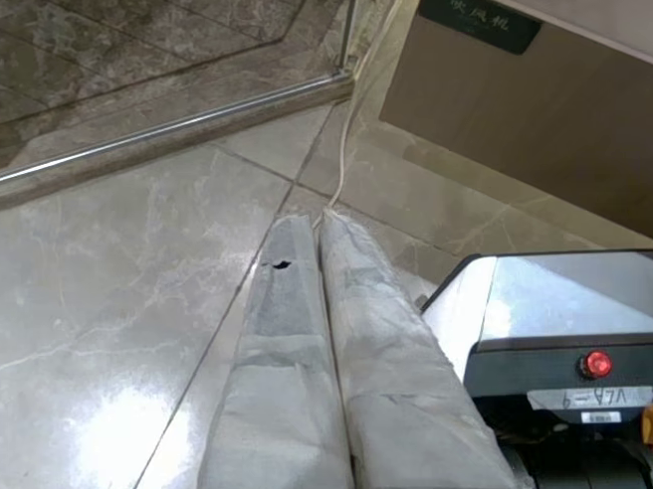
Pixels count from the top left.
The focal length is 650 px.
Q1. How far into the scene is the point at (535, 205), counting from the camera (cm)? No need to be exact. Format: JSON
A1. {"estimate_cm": 90}

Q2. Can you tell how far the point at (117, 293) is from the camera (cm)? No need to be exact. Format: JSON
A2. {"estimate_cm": 80}

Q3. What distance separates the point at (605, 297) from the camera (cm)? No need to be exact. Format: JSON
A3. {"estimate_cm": 65}

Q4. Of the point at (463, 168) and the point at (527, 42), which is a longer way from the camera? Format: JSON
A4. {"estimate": "point at (463, 168)"}

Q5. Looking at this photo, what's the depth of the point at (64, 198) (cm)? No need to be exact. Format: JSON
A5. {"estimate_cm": 82}

